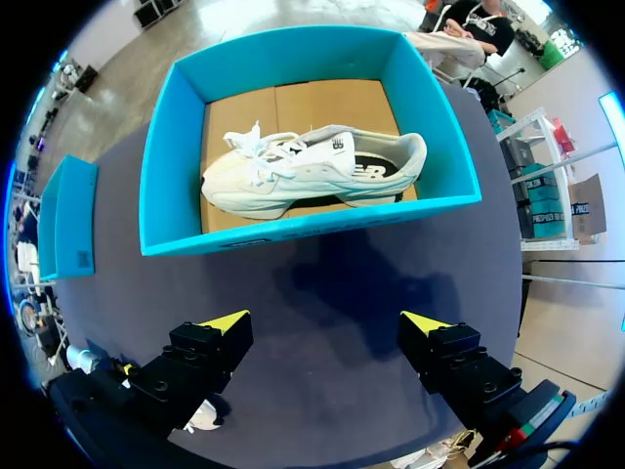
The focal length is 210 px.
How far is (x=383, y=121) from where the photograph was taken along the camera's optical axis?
315 mm

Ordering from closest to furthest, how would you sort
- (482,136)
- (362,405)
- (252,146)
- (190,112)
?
1. (252,146)
2. (190,112)
3. (362,405)
4. (482,136)

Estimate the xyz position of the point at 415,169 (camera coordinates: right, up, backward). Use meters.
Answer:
(0.100, 0.079, -0.206)

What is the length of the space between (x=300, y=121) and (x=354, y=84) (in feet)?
0.465

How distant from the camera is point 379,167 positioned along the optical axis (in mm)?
268

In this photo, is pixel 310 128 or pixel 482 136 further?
pixel 482 136

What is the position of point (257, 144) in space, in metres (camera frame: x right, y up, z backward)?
(-0.076, 0.107, -0.201)

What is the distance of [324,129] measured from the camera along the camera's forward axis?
0.200 m

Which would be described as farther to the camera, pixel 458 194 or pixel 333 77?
pixel 333 77

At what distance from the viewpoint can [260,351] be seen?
0.289 meters

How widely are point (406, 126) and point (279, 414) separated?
1.885ft

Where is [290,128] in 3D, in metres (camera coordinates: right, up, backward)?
(-0.059, 0.187, -0.304)

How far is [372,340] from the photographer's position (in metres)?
0.302

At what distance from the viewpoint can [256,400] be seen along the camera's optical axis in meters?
0.283

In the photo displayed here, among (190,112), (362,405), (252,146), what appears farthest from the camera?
(362,405)

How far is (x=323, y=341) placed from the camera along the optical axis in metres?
0.297

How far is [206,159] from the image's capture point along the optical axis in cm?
29.2

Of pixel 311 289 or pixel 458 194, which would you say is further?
pixel 311 289

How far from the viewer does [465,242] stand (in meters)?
0.319

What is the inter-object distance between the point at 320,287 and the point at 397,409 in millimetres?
322

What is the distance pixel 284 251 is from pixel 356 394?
289 mm

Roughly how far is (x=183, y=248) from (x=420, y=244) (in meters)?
0.327

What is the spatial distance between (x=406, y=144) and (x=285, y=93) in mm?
251
